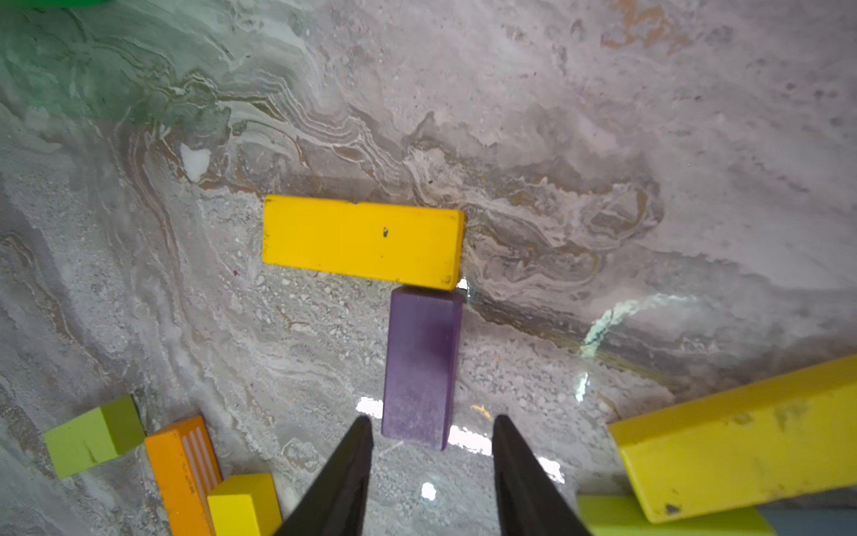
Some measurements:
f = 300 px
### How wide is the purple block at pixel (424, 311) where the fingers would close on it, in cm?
Roughly 2.9 centimetres

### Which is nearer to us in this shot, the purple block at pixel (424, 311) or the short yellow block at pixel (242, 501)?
The purple block

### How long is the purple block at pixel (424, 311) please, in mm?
Roughly 62 millimetres

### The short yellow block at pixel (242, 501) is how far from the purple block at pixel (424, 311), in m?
Roughly 0.138 metres

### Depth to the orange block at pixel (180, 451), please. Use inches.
Roughly 6.4 inches

